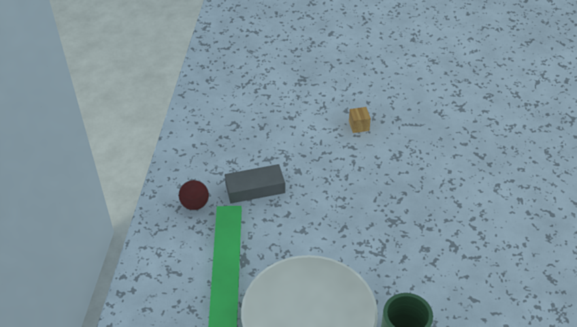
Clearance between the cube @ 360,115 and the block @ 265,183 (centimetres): 13 centimetres
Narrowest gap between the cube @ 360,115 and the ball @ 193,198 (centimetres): 24 centimetres
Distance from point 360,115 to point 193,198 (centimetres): 28 centimetres
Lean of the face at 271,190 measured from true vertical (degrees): 0°
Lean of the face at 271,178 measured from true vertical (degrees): 90°
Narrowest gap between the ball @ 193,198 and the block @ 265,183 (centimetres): 3 centimetres
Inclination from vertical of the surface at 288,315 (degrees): 90°
